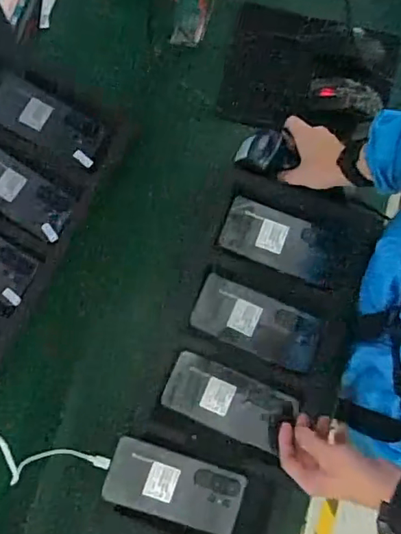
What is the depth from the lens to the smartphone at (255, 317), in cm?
69.9
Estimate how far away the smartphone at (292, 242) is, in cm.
71.5
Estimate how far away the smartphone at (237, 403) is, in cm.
67.9
